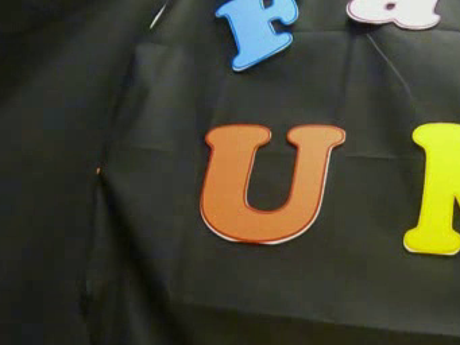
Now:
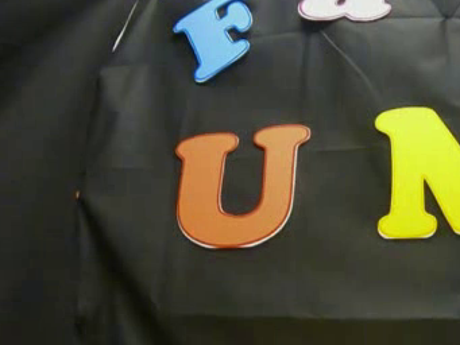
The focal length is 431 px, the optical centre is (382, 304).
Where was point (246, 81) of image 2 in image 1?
[284, 75]
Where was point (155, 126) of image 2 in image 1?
[186, 110]
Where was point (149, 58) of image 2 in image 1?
[186, 40]
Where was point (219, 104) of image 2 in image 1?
[254, 96]
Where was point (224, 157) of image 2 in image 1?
[255, 150]
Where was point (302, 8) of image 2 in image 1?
[351, 8]
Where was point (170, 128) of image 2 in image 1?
[202, 114]
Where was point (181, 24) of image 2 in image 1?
[223, 10]
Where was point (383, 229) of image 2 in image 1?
[409, 242]
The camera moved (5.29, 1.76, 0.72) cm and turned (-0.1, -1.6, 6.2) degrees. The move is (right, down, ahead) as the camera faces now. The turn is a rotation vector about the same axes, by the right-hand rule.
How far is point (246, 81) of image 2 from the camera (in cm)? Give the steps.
Same point in image 1: (284, 75)
Lens distortion: too large to triangulate
Estimated depth: about 77.1 cm
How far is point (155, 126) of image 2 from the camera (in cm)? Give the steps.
Same point in image 1: (186, 110)
Lens distortion: too large to triangulate
Estimated depth: about 77.3 cm
